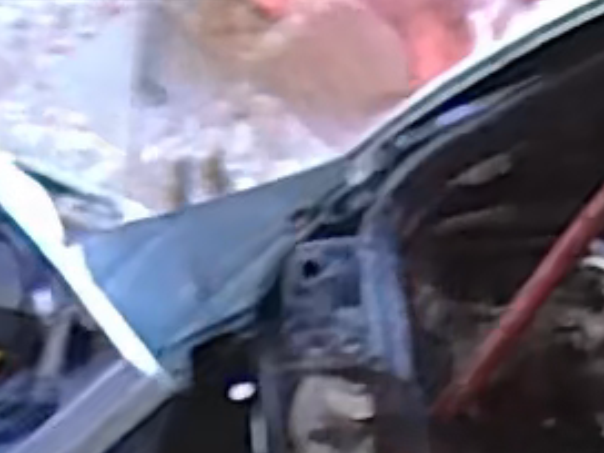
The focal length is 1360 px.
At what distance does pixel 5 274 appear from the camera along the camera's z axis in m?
1.01

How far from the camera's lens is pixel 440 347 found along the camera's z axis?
2.593ft

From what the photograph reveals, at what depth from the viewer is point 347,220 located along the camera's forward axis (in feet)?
2.76

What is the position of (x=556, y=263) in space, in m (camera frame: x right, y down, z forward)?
(0.134, 0.019, 0.707)

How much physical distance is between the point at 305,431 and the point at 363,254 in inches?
5.88

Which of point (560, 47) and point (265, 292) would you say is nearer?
point (560, 47)

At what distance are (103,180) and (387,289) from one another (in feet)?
2.31

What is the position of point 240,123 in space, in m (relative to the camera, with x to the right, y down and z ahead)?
(-0.062, -0.107, 1.434)

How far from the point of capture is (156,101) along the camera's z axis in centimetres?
144.8

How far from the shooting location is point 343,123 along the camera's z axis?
4.658 feet

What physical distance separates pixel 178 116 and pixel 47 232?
0.19 meters

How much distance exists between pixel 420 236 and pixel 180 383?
0.27m

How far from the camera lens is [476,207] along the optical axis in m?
0.81

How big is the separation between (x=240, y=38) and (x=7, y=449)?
0.70 m

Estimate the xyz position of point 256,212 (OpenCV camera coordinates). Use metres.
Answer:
(-0.034, -0.011, 1.037)

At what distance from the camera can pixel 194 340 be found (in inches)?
39.84

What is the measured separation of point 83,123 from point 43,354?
20.64 inches

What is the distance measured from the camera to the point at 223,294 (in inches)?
40.37

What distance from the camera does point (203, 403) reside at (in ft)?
3.62

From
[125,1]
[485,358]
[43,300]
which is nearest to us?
[485,358]

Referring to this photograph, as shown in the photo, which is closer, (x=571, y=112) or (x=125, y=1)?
(x=571, y=112)

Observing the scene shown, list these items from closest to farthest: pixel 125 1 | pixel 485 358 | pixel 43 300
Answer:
pixel 485 358
pixel 43 300
pixel 125 1
